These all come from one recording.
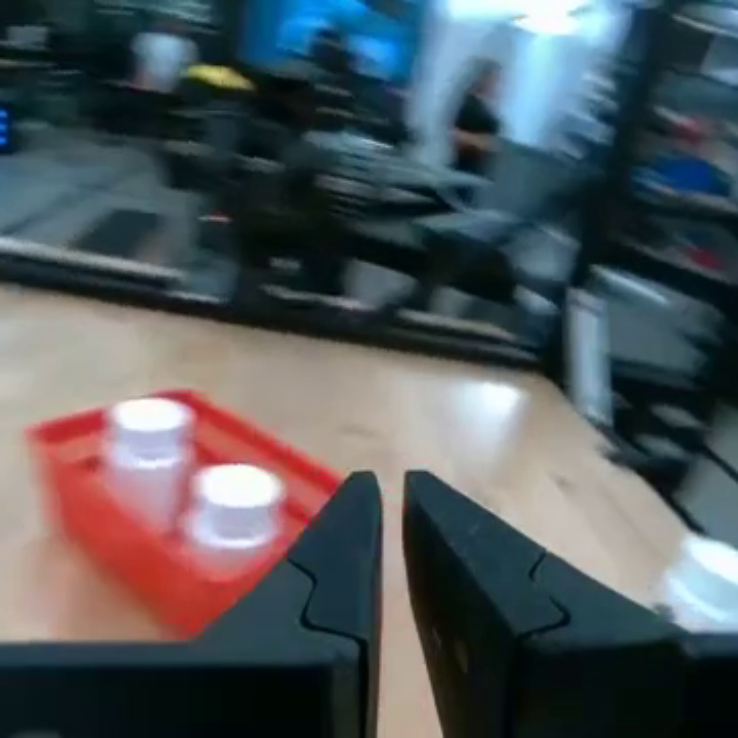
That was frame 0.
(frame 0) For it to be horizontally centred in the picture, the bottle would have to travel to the right.
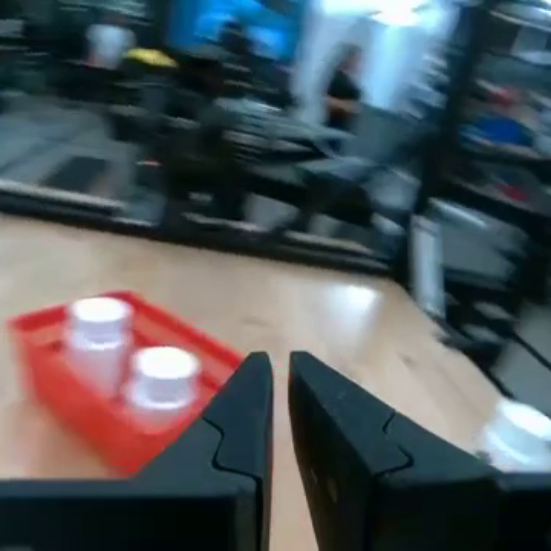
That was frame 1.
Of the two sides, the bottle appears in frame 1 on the left.
